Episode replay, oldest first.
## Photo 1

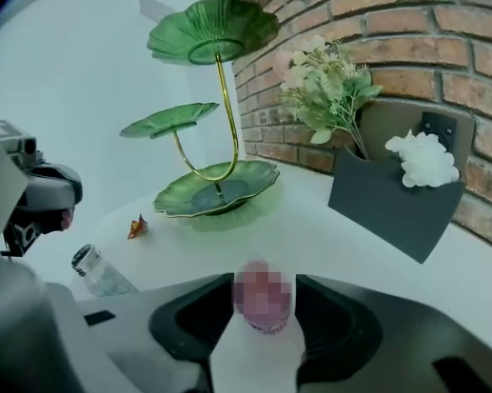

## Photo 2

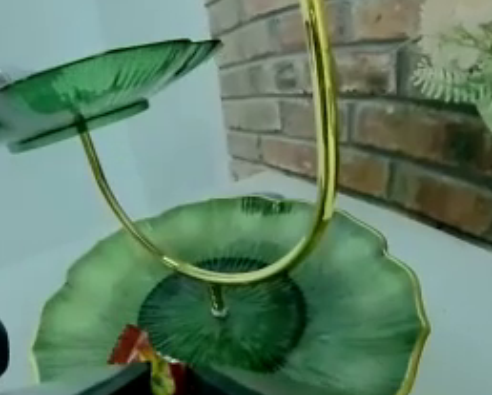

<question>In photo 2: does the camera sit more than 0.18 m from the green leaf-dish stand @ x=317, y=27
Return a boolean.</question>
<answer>false</answer>
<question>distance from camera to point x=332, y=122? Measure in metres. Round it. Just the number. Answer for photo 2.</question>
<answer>0.11</answer>
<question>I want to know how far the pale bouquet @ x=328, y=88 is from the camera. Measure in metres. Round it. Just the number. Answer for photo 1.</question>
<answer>0.14</answer>
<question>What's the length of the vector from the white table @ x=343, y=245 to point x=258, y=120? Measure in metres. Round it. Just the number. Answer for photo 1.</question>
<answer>0.50</answer>
